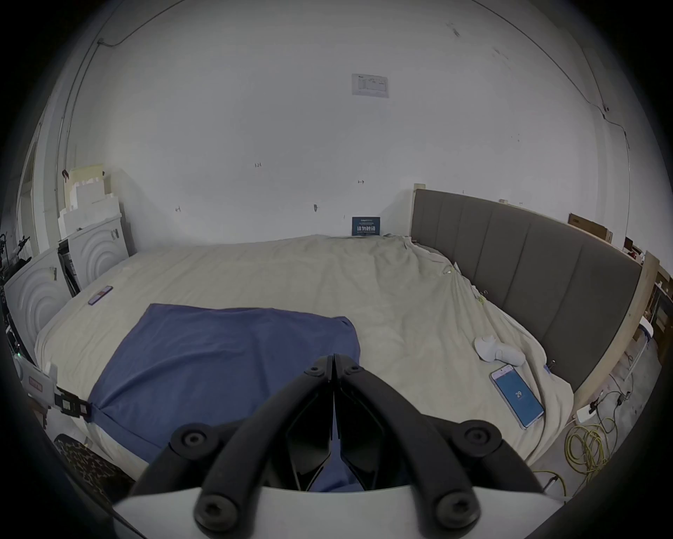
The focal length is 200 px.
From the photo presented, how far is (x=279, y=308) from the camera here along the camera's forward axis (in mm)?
524

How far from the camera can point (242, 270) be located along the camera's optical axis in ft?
2.438

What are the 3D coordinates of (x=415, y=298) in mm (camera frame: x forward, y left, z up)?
(547, -228, -81)

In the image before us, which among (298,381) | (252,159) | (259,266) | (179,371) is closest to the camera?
(298,381)

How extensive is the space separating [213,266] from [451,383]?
941 millimetres

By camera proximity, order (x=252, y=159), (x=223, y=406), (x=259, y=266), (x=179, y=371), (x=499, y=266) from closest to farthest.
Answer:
(x=223, y=406), (x=179, y=371), (x=499, y=266), (x=259, y=266), (x=252, y=159)

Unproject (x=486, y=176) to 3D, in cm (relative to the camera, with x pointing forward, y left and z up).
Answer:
(109.9, -111.2, 69.3)

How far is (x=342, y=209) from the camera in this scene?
3.857ft

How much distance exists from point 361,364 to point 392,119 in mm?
1272

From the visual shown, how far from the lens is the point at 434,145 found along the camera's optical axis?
1021 mm

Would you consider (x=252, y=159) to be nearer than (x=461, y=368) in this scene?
No

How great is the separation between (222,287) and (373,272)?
0.532m

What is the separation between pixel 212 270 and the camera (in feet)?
2.461

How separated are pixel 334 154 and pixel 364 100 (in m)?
0.396

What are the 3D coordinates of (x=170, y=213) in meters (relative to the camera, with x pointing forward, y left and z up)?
(1.065, 1.195, 0.403)

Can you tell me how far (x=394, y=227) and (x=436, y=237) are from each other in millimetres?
447

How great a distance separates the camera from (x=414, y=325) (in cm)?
44.9

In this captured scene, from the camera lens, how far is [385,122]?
3.145 feet

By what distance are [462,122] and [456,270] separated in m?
1.129

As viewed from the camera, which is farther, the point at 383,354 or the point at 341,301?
the point at 341,301

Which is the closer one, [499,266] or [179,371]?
[179,371]

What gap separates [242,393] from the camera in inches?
11.43

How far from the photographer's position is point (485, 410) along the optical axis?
229mm
